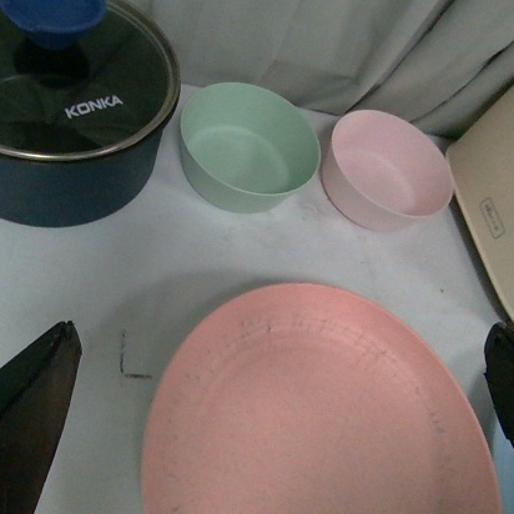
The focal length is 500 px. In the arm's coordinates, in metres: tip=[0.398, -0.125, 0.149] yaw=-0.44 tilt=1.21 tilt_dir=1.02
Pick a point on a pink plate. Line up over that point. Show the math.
Pink plate: at (303, 402)
Where the gripper would land: (115, 506)
Offset right in the picture ≈ 0.113 m
Offset up in the picture ≈ 0.065 m
Picture right, in the arm's axes = (cos(yaw), sin(yaw)) = (cos(-0.44), sin(-0.44)) = (0.905, -0.426)
Picture up, in the arm's axes = (-sin(yaw), cos(yaw)) = (0.426, 0.905)
Move = offset right * picture right + offset up * picture up = 0.113 * (0.905, -0.426) + 0.065 * (0.426, 0.905) = (0.130, 0.011) m
New position = tip + move = (0.398, -0.125) + (0.130, 0.011) = (0.528, -0.114) m
Length of the move = sqrt(0.130^2 + 0.011^2) = 0.130 m
Lined up before moving (within 0.02 m)? 0.130 >= 0.02, so no
